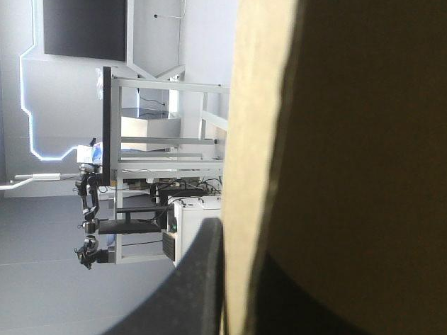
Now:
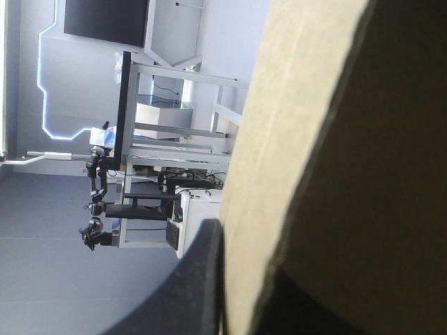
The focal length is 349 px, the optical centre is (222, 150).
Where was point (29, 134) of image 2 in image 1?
[17, 158]
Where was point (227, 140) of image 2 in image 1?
[217, 146]
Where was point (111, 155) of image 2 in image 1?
[100, 171]
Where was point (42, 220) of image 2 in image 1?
[37, 243]
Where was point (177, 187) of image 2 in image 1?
[169, 197]
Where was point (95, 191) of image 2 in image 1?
[87, 209]
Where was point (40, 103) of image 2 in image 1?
[26, 126]
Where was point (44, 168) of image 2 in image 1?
[34, 191]
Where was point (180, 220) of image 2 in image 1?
[175, 230]
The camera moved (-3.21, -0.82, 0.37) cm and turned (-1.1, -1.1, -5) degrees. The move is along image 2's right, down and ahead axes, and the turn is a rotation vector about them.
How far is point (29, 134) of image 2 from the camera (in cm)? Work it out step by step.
In image 1: (17, 158)
Lens distortion: small
With the camera's turn undone = (17, 158) rotated by (1.1, 1.1, 5) degrees = (26, 134)
Shift in x = 26 - 29 = -3 px, too small to triangulate
Estimated depth ≈ 462.1 cm
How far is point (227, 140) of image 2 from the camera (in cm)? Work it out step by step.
In image 1: (217, 146)
Lens distortion: small
With the camera's turn undone = (217, 146) rotated by (1.1, 1.1, 5) degrees = (224, 139)
Shift in x = 224 - 227 = -3 px, too small to triangulate
Estimated depth ≈ 350.8 cm
